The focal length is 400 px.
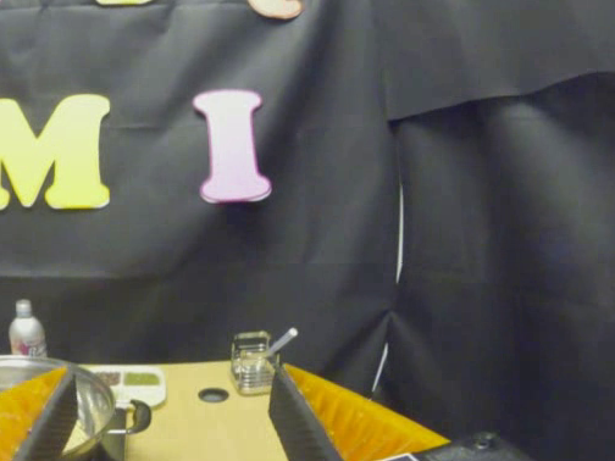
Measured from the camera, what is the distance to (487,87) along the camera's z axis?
0.72 meters

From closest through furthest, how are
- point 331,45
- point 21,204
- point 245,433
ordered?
point 245,433 → point 21,204 → point 331,45

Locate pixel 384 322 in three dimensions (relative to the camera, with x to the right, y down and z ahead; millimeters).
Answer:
(225, 276, 1036)

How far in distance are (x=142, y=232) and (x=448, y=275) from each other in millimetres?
709

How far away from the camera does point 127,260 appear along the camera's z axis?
803 millimetres

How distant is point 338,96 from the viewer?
98.2cm

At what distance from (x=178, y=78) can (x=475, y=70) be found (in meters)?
0.70

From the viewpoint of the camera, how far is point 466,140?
806mm

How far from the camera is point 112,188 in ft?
2.60

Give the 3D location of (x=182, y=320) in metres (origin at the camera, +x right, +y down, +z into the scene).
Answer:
(-0.281, 0.240, 0.860)

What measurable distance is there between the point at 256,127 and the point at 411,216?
0.46 meters

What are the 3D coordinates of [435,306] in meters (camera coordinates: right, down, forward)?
(0.317, 0.198, 0.891)

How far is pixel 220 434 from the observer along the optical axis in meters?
0.49

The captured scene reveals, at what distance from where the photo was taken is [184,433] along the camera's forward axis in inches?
19.08

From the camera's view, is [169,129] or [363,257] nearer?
[169,129]

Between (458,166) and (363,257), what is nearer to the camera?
(458,166)

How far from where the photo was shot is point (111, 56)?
2.583 feet

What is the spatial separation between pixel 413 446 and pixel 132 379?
0.67 m

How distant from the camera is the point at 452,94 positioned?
0.82 m

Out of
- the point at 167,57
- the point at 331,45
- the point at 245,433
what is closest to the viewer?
the point at 245,433

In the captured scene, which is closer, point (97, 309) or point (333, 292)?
point (97, 309)

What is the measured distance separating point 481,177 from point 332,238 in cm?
40.3

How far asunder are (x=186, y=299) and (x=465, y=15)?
3.308 feet
